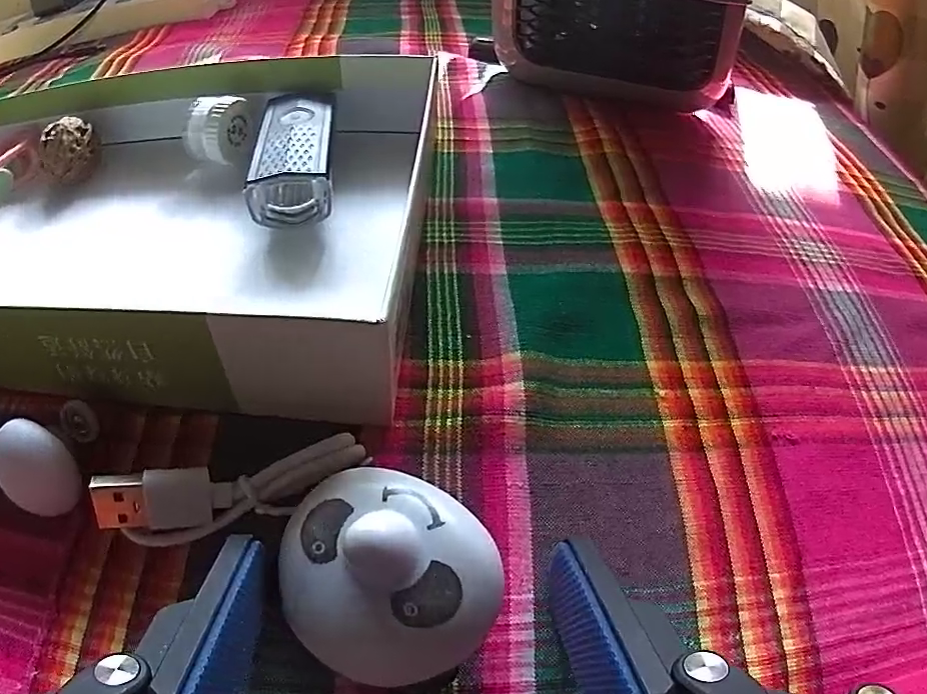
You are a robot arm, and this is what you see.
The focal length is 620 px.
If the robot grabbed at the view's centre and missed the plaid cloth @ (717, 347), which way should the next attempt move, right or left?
Right
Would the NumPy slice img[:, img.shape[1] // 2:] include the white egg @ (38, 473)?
No
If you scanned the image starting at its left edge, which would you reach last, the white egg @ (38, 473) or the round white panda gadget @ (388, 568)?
The round white panda gadget
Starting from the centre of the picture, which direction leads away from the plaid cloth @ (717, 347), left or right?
Left
